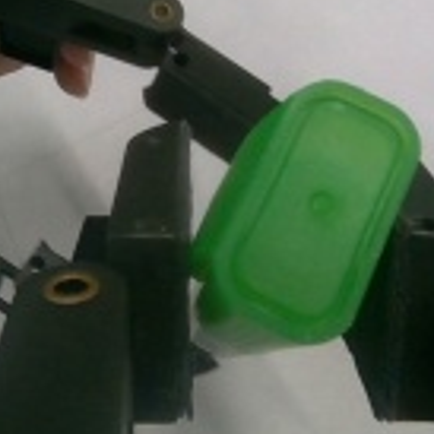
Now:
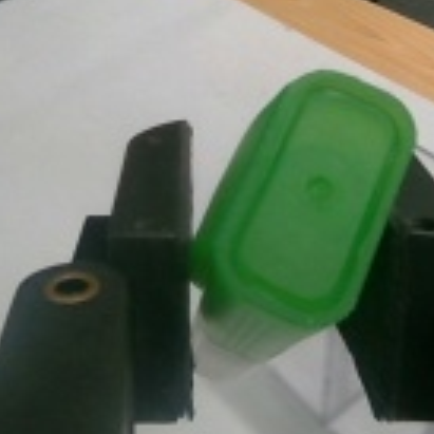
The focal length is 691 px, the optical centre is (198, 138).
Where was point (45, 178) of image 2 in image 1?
out of view
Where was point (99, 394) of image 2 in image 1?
on the gripper
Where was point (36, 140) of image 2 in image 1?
out of view
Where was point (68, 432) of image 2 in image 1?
on the gripper
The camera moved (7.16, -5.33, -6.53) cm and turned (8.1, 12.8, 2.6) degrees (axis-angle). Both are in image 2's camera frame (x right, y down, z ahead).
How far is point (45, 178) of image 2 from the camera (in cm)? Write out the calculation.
Same point in image 1: out of view, so can't triangulate
Depth by eye ≈ 40.2 cm
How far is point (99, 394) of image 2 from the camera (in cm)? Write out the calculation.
Same point in image 1: it moves with the camera, so can't triangulate
Depth by eye ≈ 5.7 cm
